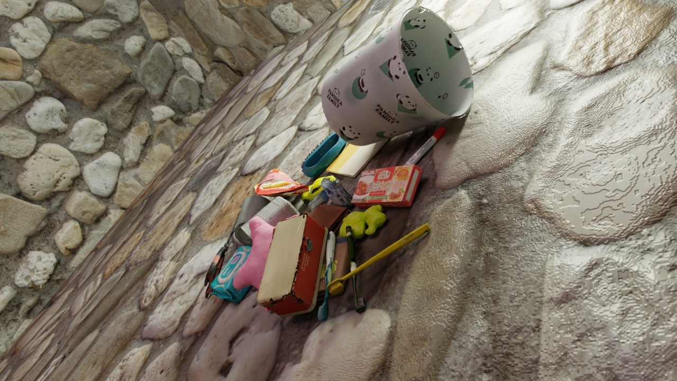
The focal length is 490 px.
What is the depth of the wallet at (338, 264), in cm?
86.1
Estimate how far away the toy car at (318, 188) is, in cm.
114.7
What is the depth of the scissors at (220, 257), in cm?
116.2
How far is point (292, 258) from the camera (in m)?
0.80
